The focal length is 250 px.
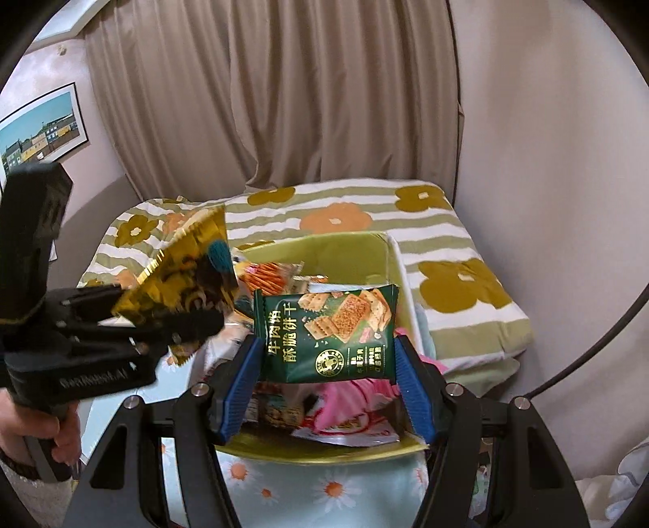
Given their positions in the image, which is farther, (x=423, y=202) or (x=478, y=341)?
(x=423, y=202)

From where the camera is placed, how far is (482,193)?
0.91 metres

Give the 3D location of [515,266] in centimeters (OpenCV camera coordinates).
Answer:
(67.2, -3.9, 69.2)

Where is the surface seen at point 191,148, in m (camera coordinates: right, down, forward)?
(-0.860, -0.824, 1.268)

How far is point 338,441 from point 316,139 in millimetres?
1396

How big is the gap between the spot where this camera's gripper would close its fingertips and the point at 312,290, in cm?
20.8

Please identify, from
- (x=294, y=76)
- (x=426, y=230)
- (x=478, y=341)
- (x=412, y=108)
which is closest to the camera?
(x=478, y=341)

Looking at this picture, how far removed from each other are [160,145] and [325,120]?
114.6 centimetres

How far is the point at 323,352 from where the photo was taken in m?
0.11

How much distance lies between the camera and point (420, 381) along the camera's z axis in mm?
78

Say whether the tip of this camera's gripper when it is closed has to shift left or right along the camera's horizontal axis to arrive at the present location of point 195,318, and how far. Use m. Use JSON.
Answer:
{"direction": "left", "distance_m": 0.077}

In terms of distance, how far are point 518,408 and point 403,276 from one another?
0.25 metres

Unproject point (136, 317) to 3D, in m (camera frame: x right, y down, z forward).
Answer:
(-0.089, 0.019, 0.091)

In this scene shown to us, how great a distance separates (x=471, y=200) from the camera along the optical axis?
1.02 metres

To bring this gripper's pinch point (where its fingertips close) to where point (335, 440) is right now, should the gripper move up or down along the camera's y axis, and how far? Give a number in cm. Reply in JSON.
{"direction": "down", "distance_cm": 13.8}

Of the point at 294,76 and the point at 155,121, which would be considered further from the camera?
the point at 155,121

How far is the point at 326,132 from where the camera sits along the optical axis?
3.802 ft

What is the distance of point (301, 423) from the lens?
25.0 centimetres

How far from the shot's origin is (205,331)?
137 millimetres

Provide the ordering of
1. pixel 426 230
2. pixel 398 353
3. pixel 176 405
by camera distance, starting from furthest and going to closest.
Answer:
1. pixel 426 230
2. pixel 398 353
3. pixel 176 405

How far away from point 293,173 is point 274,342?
140.6cm

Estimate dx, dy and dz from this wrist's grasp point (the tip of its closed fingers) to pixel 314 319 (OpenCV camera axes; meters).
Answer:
(-0.006, -0.016, -0.009)

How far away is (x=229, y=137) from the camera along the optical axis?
122.0cm

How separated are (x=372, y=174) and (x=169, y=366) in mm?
1348

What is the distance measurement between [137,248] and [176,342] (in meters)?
1.31

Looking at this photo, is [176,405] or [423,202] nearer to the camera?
[176,405]

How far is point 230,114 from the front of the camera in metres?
1.14
